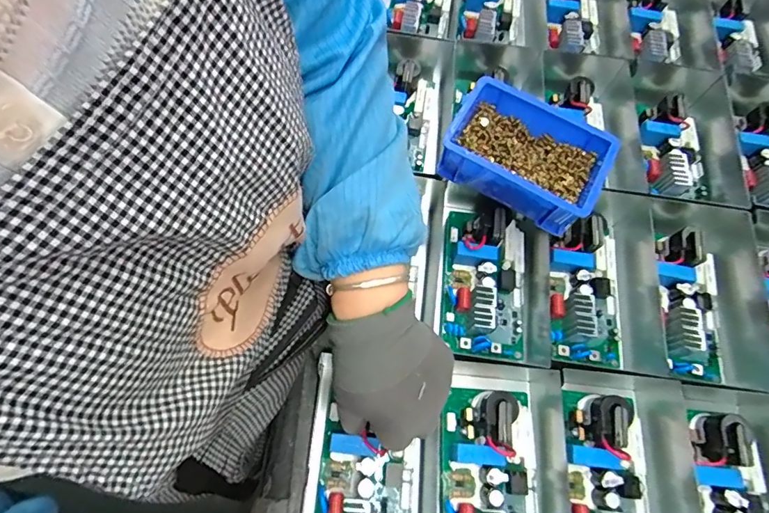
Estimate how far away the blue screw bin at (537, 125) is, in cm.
44.9
